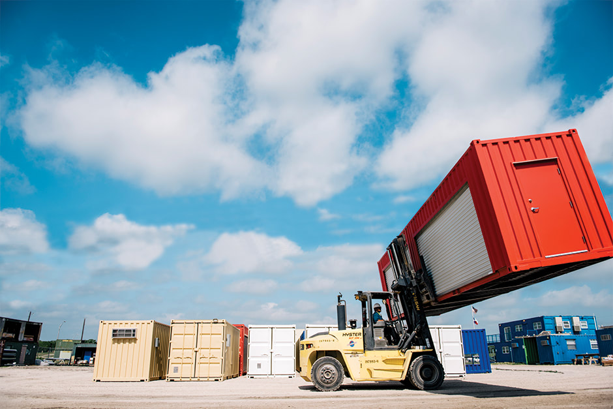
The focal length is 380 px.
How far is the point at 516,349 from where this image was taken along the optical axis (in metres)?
37.5

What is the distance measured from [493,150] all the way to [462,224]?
1997 millimetres

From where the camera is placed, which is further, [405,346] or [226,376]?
[226,376]

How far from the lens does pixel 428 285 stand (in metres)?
11.7

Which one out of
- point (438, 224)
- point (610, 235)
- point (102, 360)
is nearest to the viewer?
point (610, 235)

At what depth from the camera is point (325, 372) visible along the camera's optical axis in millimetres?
11508

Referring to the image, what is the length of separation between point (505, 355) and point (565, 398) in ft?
115

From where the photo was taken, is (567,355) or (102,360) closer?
(102,360)

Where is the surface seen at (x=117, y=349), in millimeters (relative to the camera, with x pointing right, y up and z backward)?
(-8114, -6229, -16406)

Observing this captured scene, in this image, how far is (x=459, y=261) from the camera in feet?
32.2

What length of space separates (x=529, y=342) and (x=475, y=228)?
110ft

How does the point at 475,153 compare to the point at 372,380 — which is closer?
the point at 475,153

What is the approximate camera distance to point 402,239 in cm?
1313

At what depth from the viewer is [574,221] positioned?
7.91 m

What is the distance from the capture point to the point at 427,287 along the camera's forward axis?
11742 mm

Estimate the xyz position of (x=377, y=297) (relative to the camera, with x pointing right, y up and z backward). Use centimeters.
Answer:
(224, -293, -1202)

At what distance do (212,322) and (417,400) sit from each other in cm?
1019

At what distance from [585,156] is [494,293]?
173 inches

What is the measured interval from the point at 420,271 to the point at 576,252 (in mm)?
4859

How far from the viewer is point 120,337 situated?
53.9 feet

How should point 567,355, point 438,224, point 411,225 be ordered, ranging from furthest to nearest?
point 567,355
point 411,225
point 438,224

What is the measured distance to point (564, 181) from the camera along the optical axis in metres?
8.13

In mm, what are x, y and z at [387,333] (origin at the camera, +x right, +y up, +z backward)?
(2492, -3975, -11852)
